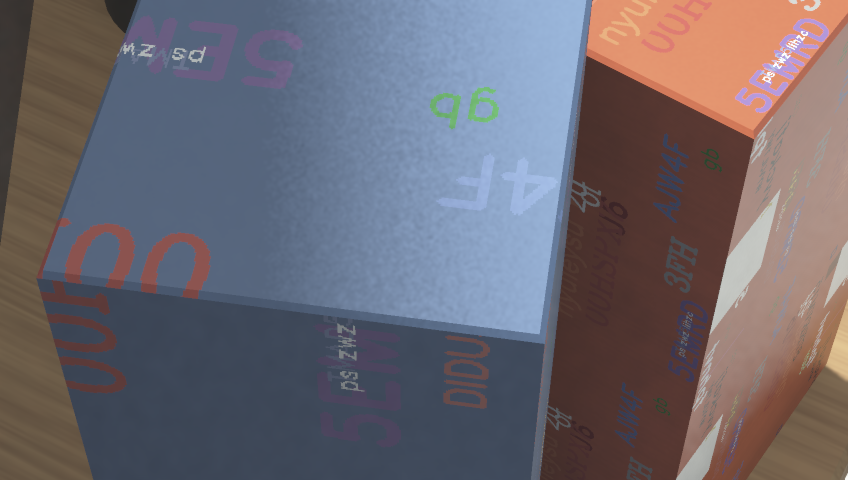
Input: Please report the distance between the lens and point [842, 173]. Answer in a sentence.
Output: From the look of it, point [842, 173] is 13.4 in from the camera.
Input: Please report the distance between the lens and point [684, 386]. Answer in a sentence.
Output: From the look of it, point [684, 386] is 12.7 in from the camera.
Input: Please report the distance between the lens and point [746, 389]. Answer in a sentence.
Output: From the look of it, point [746, 389] is 14.4 in from the camera.
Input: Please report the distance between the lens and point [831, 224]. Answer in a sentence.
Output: From the look of it, point [831, 224] is 14.1 in from the camera.
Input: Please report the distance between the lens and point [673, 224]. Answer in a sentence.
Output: From the look of it, point [673, 224] is 11.5 in from the camera.
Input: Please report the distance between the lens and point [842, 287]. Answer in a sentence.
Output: From the look of it, point [842, 287] is 16.1 in from the camera.
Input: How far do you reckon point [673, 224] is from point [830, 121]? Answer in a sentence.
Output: A string stretched from point [673, 224] to point [830, 121] would measure 1.5 in.
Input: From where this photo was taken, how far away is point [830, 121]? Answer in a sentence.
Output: The distance from the camera to point [830, 121] is 12.1 in.
